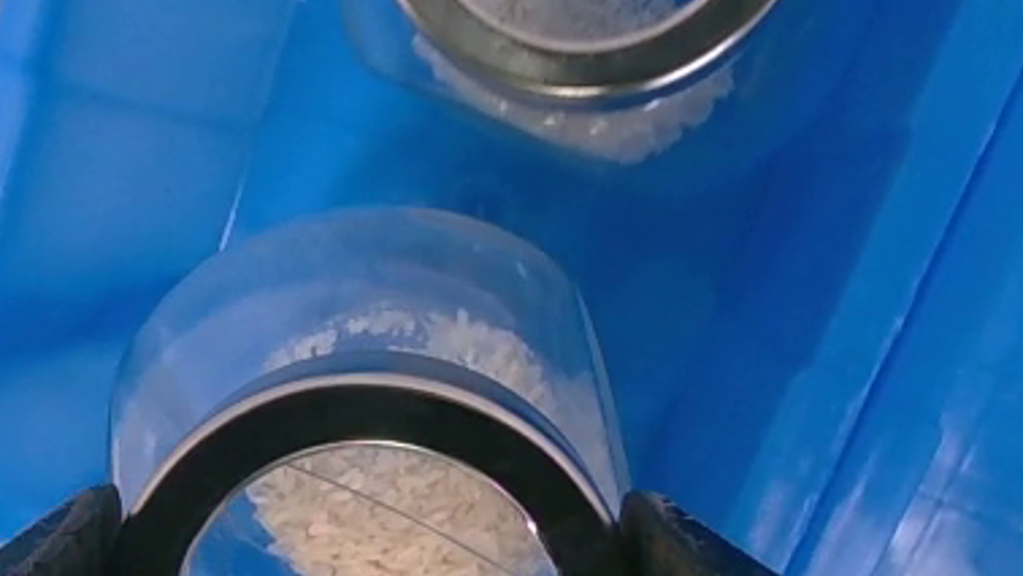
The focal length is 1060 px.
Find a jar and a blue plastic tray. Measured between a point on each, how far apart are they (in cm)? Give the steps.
Jar: at (415, 436), depth: about 12.6 cm
Blue plastic tray: at (916, 301), depth: about 15.1 cm
Offset across the image: about 7.5 cm
Depth offset = 15.1 - 12.6 = 2.5 cm
Straight-line distance = sqrt(offset across the image^2 + depth offset^2) = sqrt(7.5^2 + 2.5^2) = 7.9 cm
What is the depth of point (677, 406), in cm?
25.9
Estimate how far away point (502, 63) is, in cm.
16.2
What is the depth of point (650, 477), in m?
0.252
